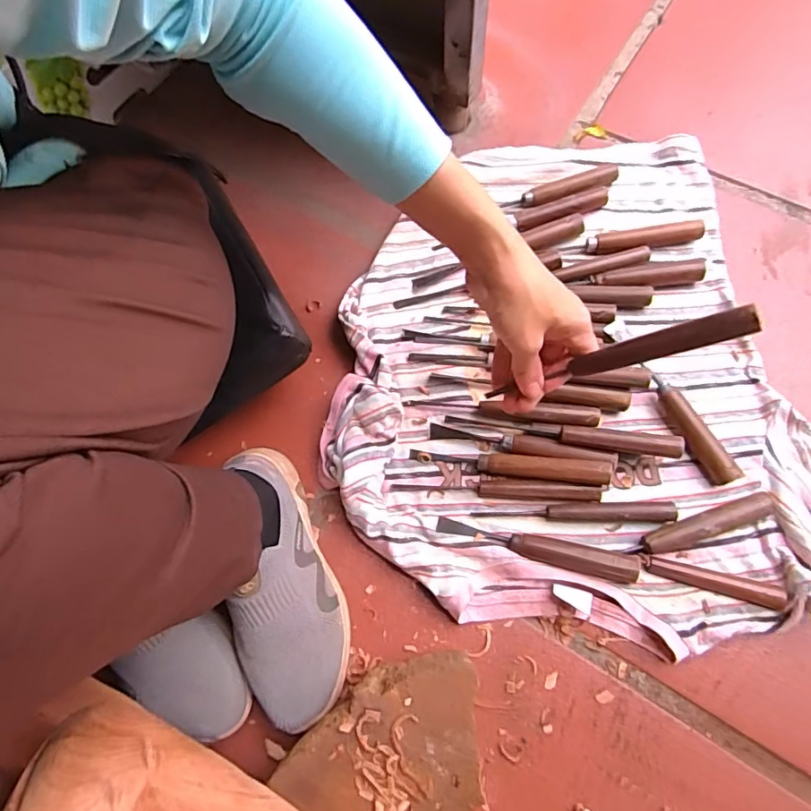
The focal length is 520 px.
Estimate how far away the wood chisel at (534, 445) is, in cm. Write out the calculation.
Opposite edges: (428, 431), (618, 458)
Physical size ≈ 17.6 cm
Size in the image = sqrt((618 - 428)^2 + (458 - 431)^2) = 192 px
Distance = focal length * physical size / size in the image = 520 * 17.6 / 192 = 47.7 cm
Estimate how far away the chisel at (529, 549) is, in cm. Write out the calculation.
Opposite edges: (437, 522), (639, 573)
Physical size ≈ 17.9 cm
Size in the image = sqrt((639 - 437)^2 + (573 - 522)^2) = 208 px
Distance = focal length * physical size / size in the image = 520 * 17.9 / 208 = 44.8 cm
